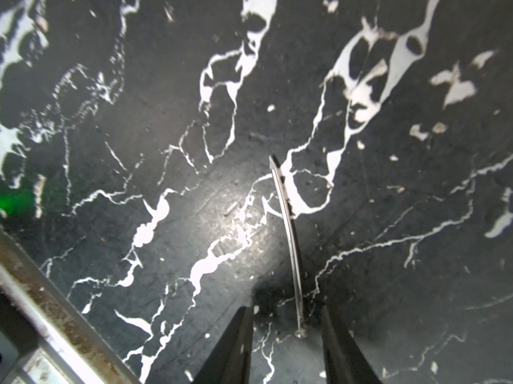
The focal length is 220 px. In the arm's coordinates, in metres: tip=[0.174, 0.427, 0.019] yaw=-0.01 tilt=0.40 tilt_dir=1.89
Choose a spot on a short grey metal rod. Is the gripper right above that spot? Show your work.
Short grey metal rod: pixel (303, 328)
Where the gripper would land: (289, 310)
Gap right in the image ≈ 0.007 m
Gap up in the image ≈ -0.009 m
Image right, in the arm's axes = (cos(yaw), sin(yaw)) = (cos(-0.01), sin(-0.01)) = (1.000, -0.010)
Image up, in the arm's axes = (-sin(yaw), cos(yaw)) = (0.010, 1.000)
Move = gap right * image right + gap up * image up = 0.007 * (1.000, -0.010) + (-0.009) * (0.010, 1.000) = (0.007, -0.009) m
Goal = tip + move = (0.174, 0.427) + (0.007, -0.009) = (0.181, 0.418) m
Length of the move = sqrt(0.007^2 + (-0.009)^2) = 0.011 m
Lined up (within 0.02 m)? 0.011 < 0.02, so yes
